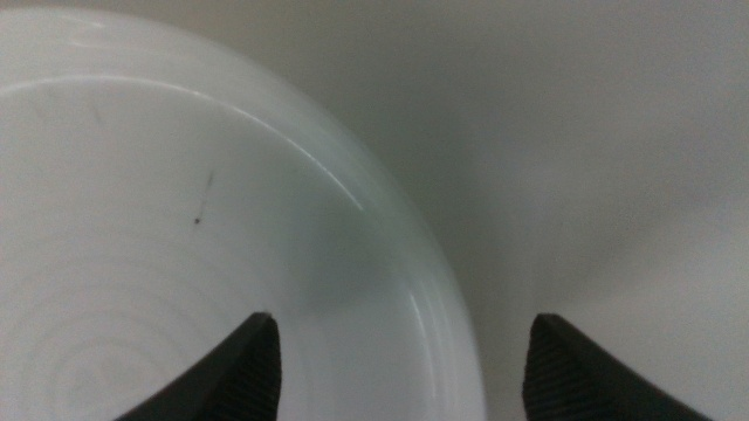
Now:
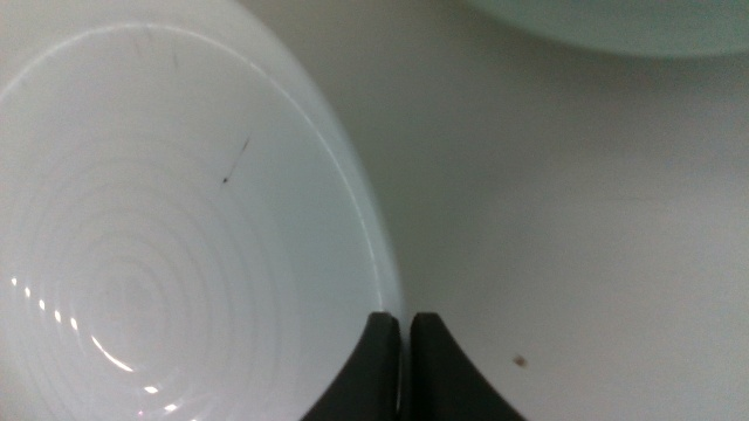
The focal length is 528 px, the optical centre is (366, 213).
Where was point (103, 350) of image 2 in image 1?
out of view
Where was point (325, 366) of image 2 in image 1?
out of view
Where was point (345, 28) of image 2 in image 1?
out of view
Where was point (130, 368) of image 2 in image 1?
out of view
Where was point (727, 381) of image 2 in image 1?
out of view
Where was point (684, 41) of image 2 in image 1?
out of view
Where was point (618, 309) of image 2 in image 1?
out of view
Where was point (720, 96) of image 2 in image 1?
out of view
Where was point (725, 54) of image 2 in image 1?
out of view
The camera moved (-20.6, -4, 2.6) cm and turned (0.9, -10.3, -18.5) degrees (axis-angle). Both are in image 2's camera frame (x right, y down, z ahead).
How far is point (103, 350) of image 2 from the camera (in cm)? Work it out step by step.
Match in image 1: out of view, so can't triangulate
Depth ~ 15.7 cm
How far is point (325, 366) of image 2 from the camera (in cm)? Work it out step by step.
Match in image 1: out of view, so can't triangulate
Depth ~ 14.7 cm
